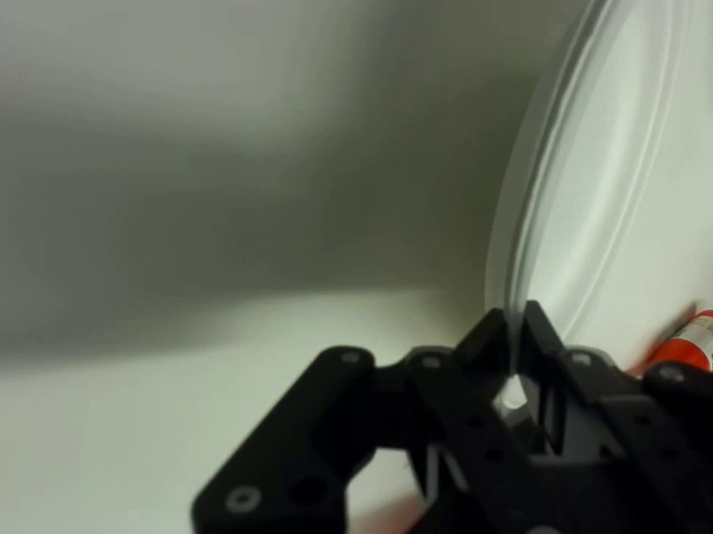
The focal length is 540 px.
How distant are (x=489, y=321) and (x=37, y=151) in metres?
0.118

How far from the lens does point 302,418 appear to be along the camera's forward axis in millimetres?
104

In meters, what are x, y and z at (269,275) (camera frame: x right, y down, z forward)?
(-0.026, 0.003, 0.170)

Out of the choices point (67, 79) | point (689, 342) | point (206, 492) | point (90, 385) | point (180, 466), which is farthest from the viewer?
point (689, 342)

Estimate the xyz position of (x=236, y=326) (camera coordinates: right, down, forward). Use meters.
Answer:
(-0.036, 0.018, 0.168)

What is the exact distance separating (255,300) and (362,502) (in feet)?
0.351

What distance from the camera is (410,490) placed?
0.786ft

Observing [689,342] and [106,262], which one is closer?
[106,262]

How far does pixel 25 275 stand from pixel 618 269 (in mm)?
282

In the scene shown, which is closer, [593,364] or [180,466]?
[593,364]

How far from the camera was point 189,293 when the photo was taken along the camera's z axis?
157 millimetres

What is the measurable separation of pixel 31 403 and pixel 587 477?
0.129 meters

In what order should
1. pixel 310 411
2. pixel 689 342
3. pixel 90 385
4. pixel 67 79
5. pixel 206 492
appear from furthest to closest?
pixel 689 342, pixel 90 385, pixel 67 79, pixel 310 411, pixel 206 492

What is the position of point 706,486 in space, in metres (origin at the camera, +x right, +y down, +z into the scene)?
(0.051, 0.032, 0.076)

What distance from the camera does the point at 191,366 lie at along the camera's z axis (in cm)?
16.3

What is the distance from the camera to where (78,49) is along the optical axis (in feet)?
0.414

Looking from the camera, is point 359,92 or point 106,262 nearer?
point 106,262

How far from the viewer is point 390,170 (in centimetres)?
18.7

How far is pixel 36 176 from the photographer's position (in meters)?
0.129

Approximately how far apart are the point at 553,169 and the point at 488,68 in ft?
0.256

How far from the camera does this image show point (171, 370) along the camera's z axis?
16.0cm

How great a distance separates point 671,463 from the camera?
0.081m

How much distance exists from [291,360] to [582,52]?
0.126 m
